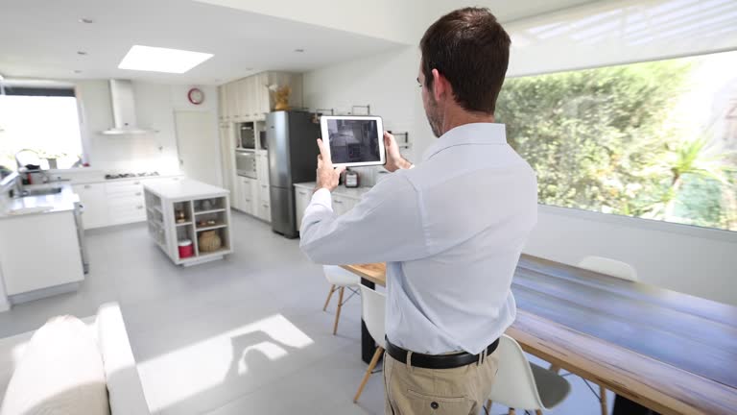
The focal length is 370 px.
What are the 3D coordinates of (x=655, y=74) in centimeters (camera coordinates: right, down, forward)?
(207, -96, 263)

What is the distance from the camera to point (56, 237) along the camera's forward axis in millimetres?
3373

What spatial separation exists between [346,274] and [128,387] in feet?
5.19

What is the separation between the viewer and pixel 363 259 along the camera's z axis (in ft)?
2.72

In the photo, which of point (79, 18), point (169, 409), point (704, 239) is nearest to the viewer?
point (169, 409)

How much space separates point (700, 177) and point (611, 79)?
0.93 meters

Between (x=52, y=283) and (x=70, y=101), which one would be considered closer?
(x=52, y=283)

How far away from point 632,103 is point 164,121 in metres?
6.82

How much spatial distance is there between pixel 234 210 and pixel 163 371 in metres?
5.17

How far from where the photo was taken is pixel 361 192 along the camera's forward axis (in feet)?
14.6

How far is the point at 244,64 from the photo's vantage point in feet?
16.3

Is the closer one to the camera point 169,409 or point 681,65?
point 169,409

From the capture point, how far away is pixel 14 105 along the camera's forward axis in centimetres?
546

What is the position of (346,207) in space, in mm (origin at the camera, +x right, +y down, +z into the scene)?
(-259, 6, 4383)

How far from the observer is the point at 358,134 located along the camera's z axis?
1.67m

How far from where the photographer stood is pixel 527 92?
3340mm

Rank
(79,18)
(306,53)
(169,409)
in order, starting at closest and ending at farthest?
(169,409)
(79,18)
(306,53)

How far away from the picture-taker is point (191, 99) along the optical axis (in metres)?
6.77

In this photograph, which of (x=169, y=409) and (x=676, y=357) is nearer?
(x=676, y=357)

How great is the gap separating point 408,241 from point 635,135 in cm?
285

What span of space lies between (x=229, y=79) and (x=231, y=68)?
41.2 inches

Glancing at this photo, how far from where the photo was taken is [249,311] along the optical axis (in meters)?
3.11

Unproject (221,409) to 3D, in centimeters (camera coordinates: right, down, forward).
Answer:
(-81, 112, 202)
